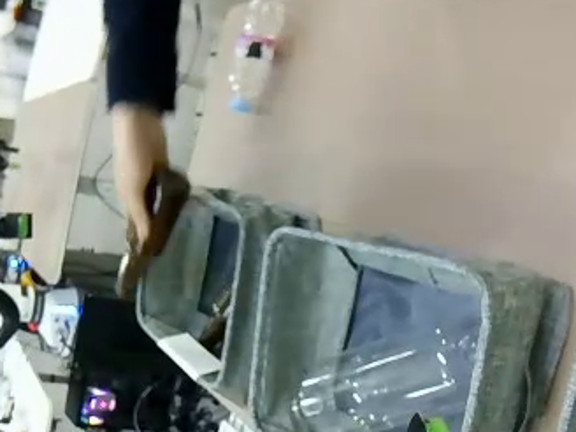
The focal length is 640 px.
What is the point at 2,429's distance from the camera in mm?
1898

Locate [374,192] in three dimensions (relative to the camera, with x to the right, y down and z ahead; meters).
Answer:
(0.095, -0.027, 0.702)

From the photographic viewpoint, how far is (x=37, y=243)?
189.1 cm

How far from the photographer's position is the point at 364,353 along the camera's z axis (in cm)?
65.5

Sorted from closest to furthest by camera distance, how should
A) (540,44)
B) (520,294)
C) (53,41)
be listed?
1. (520,294)
2. (540,44)
3. (53,41)

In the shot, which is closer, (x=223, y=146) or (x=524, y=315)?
(x=524, y=315)

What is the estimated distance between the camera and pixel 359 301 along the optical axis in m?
0.68

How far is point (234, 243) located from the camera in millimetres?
902

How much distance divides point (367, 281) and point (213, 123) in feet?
1.62

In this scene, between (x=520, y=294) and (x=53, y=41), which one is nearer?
(x=520, y=294)

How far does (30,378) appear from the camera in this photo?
184.6 cm

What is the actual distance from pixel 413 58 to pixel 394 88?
0.134 ft

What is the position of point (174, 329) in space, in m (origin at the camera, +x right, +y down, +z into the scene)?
(-0.165, 0.165, 0.917)

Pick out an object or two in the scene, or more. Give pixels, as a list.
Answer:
- clear plastic bottle (252, 48)

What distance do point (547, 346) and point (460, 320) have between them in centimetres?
10.3

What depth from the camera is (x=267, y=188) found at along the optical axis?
886mm

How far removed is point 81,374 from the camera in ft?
7.72

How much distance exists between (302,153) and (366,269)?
21.0cm
